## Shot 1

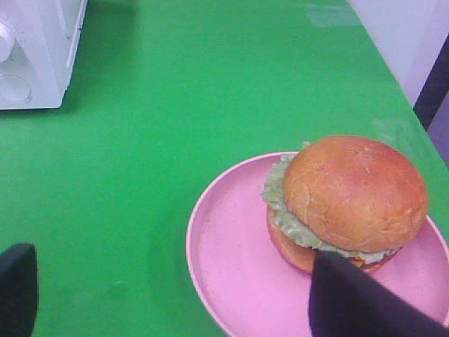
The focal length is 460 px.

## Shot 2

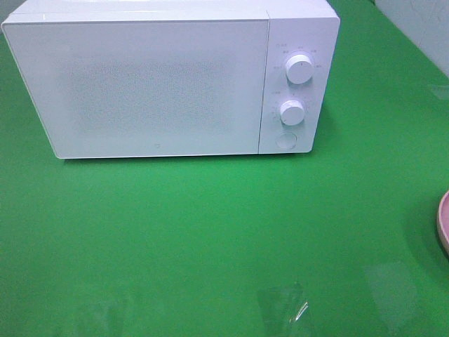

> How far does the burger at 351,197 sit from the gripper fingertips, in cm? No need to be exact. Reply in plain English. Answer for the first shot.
Roughly 23 centimetres.
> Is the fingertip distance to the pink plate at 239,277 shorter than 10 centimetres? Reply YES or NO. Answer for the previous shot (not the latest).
NO
